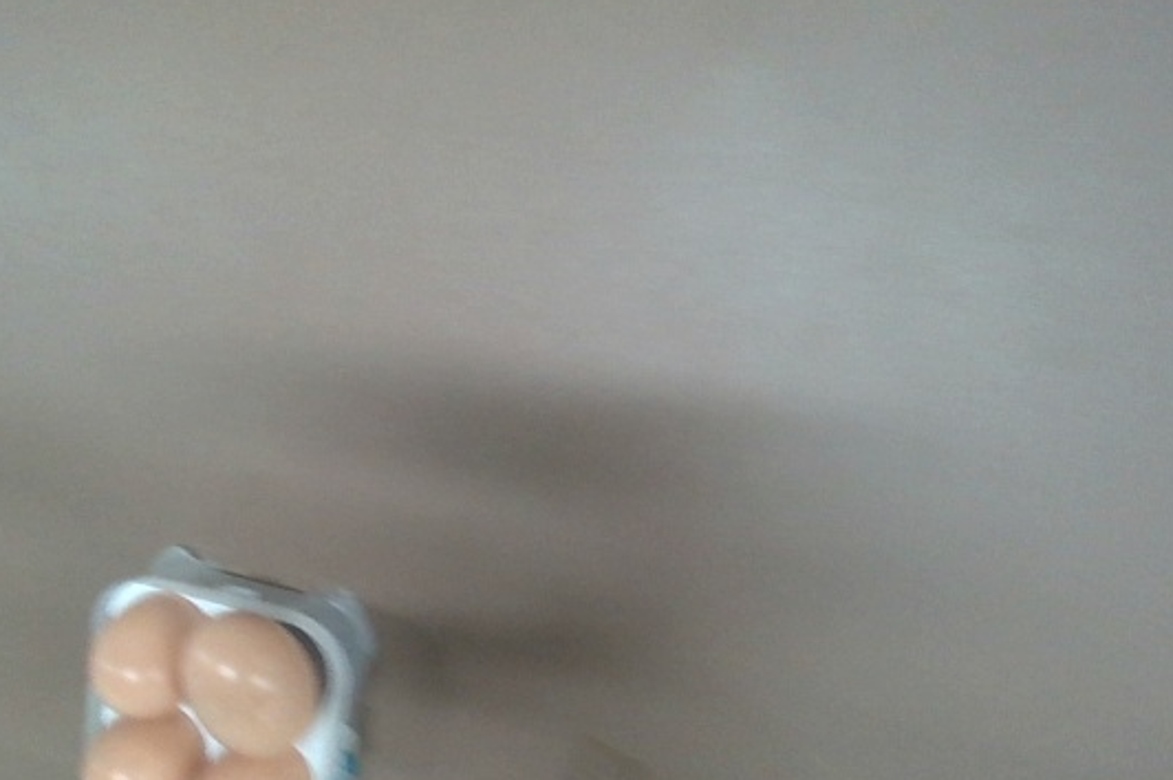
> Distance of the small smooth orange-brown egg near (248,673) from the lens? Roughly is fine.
11 inches
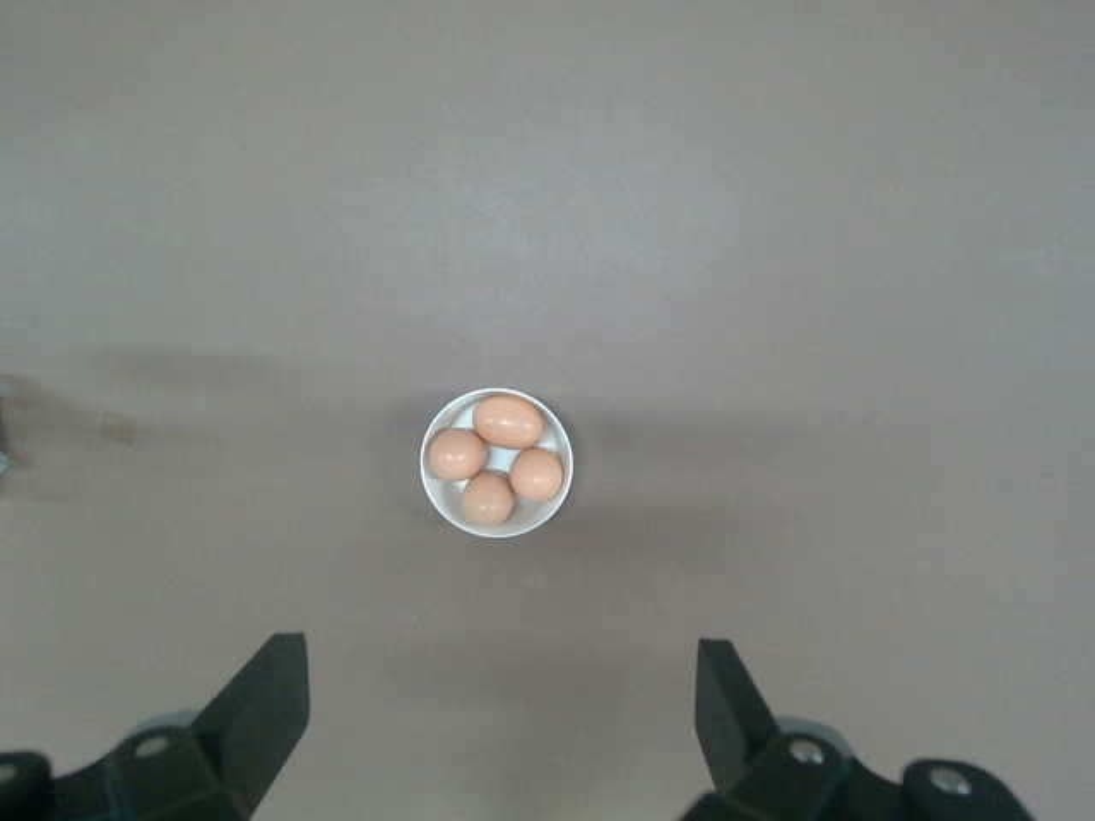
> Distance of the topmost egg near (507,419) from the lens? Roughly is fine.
20 inches
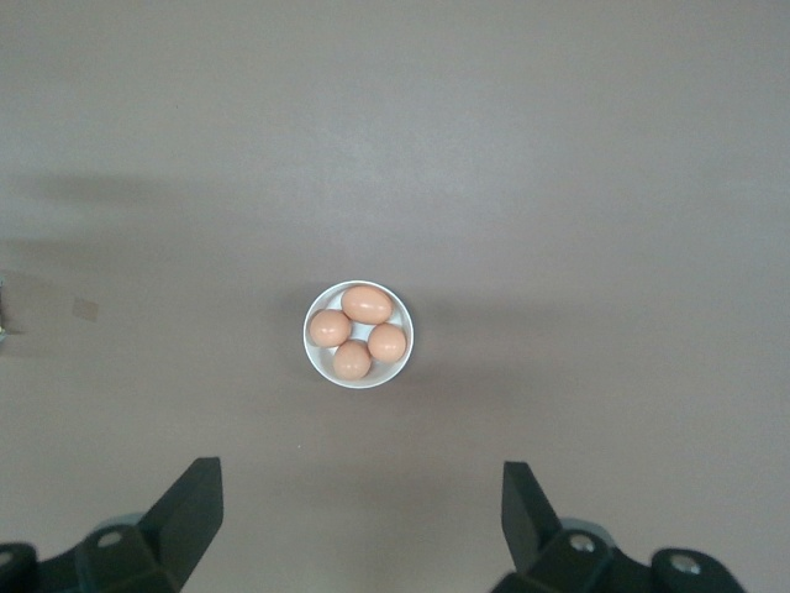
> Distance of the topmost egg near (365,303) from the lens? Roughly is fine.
20 inches
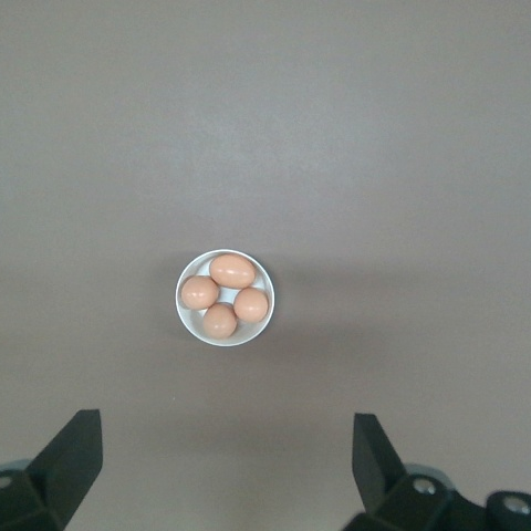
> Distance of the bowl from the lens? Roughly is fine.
21 inches
